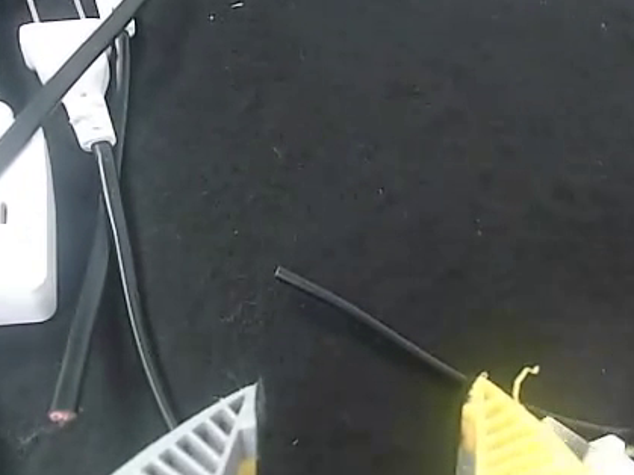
Are the camera and the spot at column 569, row 70 separated by more than 0.2 meters? Return JSON. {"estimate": true}
Is the spot at column 510, row 74 farther from the camera than the spot at column 554, row 462? Return JSON. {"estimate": true}
the depth at the spot at column 351, row 369, in m? Return JSON. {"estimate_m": 0.181}
Say whether the spot at column 439, row 215 sits closer to the lens than the spot at column 46, row 437 does. Return JSON. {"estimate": false}
From the camera, how far is the spot at column 90, row 99, in m? Return JSON. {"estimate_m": 0.192}
Please give distance of the spot at column 569, row 70 from the spot at column 46, row 437. [m] Return JSON. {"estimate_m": 0.212}
How far does the spot at column 439, row 215 sit from the spot at column 90, row 99, in m? Return JSON. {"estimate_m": 0.106}
